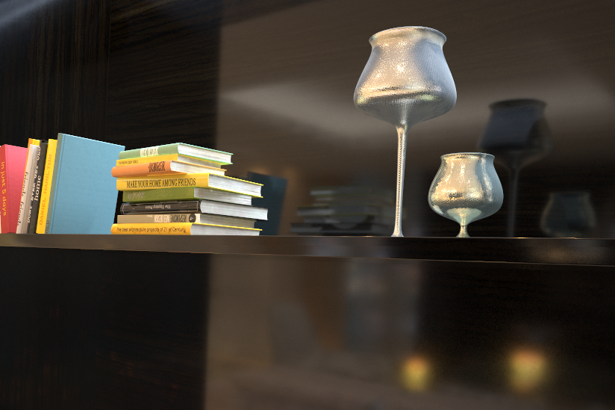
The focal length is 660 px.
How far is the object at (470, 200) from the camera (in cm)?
113.3
